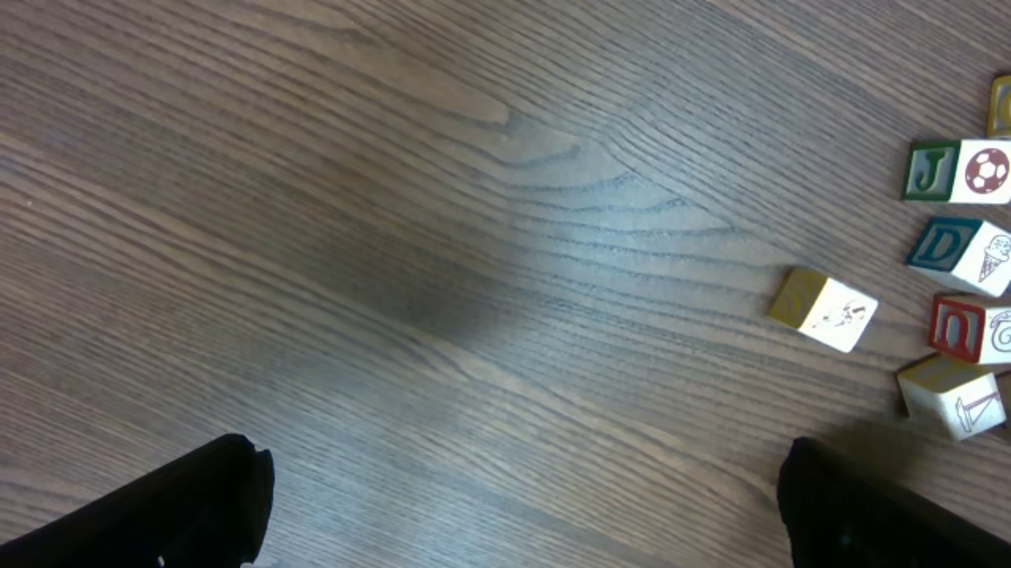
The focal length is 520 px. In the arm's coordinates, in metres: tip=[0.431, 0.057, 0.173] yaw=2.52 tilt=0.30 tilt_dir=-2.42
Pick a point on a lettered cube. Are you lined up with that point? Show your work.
Lettered cube: at (970, 322)
Spot straight below the gripper: (482, 292)
Gap right in the picture ~ 0.254 m
Gap up in the picture ~ -0.013 m
Picture right, in the arm's axes = (cos(yaw), sin(yaw)) = (cos(2.52), sin(2.52)) = (-0.813, 0.582)
Picture up, in the arm's axes = (-sin(yaw), cos(yaw)) = (-0.582, -0.813)
Move = gap right * picture right + gap up * picture up = 0.254 * (-0.813, 0.582) + (-0.013) * (-0.582, -0.813) = (-0.199, 0.158) m
New position = tip + move = (0.431, 0.057) + (-0.199, 0.158) = (0.232, 0.215) m
Distance to move = sqrt((-0.199)**2 + 0.158**2) = 0.254 m
Lined up (within 0.02 m)? 0.254 >= 0.02, so no
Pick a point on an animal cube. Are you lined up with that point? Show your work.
Animal cube: at (819, 306)
Spot straight below the gripper: (482, 292)
Gap right in the picture ~ 0.165 m
Gap up in the picture ~ -0.002 m
Picture right, in the arm's axes = (cos(yaw), sin(yaw)) = (cos(2.52), sin(2.52)) = (-0.813, 0.582)
Picture up, in the arm's axes = (-sin(yaw), cos(yaw)) = (-0.582, -0.813)
Move = gap right * picture right + gap up * picture up = 0.165 * (-0.813, 0.582) + (-0.002) * (-0.582, -0.813) = (-0.133, 0.098) m
New position = tip + move = (0.431, 0.057) + (-0.133, 0.098) = (0.298, 0.155) m
Distance to move = sqrt((-0.133)**2 + 0.098**2) = 0.165 m
Lined up (within 0.02 m)? 0.165 >= 0.02, so no
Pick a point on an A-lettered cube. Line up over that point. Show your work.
A-lettered cube: at (950, 387)
Spot straight below the gripper: (482, 292)
Gap right in the picture ~ 0.243 m
Gap up in the picture ~ -0.046 m
Picture right, in the arm's axes = (cos(yaw), sin(yaw)) = (cos(2.52), sin(2.52)) = (-0.813, 0.582)
Picture up, in the arm's axes = (-sin(yaw), cos(yaw)) = (-0.582, -0.813)
Move = gap right * picture right + gap up * picture up = 0.243 * (-0.813, 0.582) + (-0.046) * (-0.582, -0.813) = (-0.171, 0.179) m
New position = tip + move = (0.431, 0.057) + (-0.171, 0.179) = (0.260, 0.236) m
Distance to move = sqrt((-0.171)**2 + 0.179**2) = 0.248 m
Lined up to begin with (within 0.02 m)? 0.248 >= 0.02, so no
